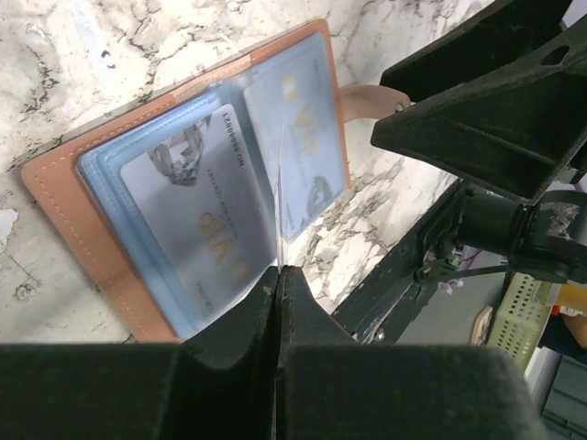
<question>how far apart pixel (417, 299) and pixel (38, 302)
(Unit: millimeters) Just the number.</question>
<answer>375</answer>
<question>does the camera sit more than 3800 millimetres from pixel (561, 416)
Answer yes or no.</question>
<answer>No</answer>
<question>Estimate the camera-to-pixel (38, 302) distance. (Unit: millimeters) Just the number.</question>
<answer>138</answer>
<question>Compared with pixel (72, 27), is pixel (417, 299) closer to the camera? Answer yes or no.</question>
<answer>No</answer>
